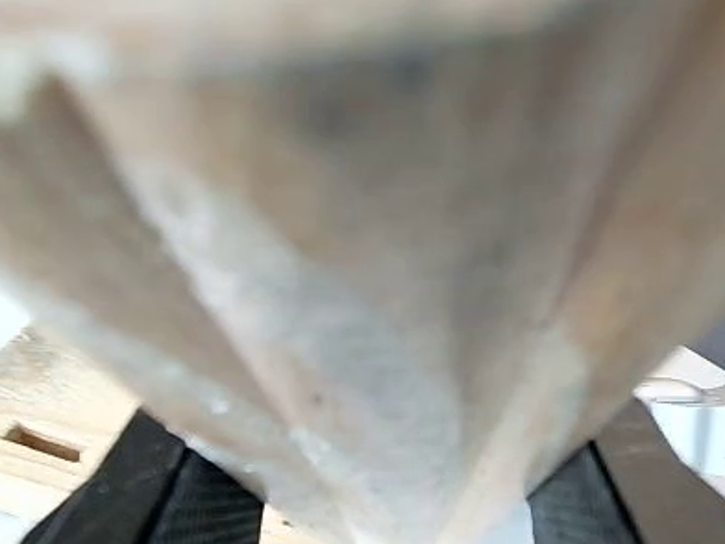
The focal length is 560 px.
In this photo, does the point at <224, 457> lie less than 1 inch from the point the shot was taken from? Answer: no
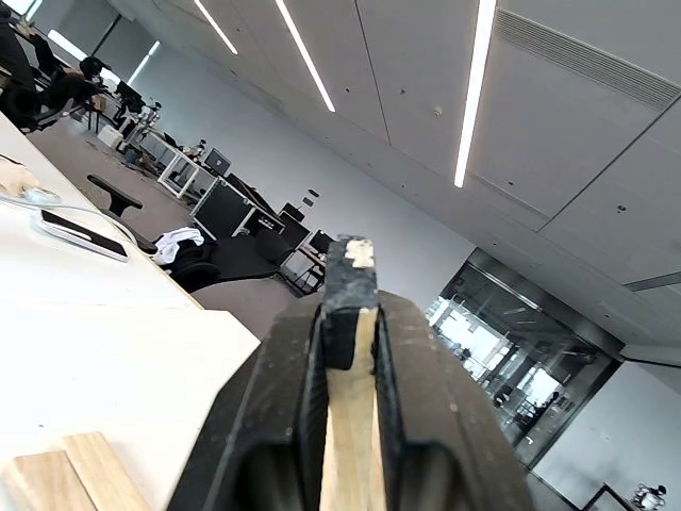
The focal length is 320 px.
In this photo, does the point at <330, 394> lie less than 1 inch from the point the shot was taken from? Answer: no
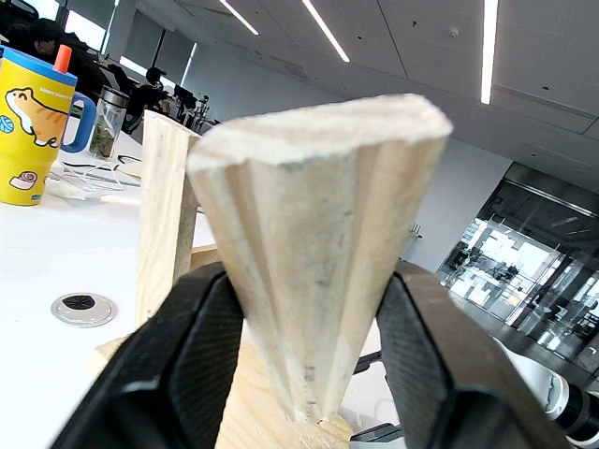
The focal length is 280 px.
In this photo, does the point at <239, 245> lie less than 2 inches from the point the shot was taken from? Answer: no
